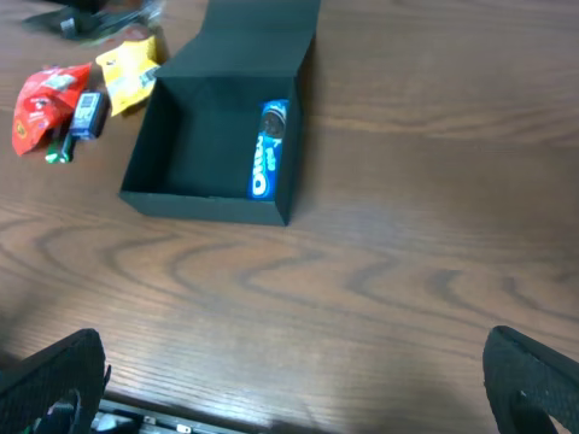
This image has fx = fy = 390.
Tell me how far into the scene the point at 317,305 sits, measured from the camera. (Unit: mm) A rough figure will do. Spell it out. Answer: Four hundred sixty-four millimetres
Estimate the real-world distance between the point at 317,305 and the point at 69,349. (Unit: mm) A rough figure will do. Spell it out. Answer: Three hundred ninety-seven millimetres
Based on this photo, what's the distance between the point at 233,364 and the point at 12,398, in mm? A rough figure will do. Spell it out. Answer: Four hundred twelve millimetres
Find which of the point at 69,349 and the point at 233,364 lies farther from the camera. Answer: The point at 233,364
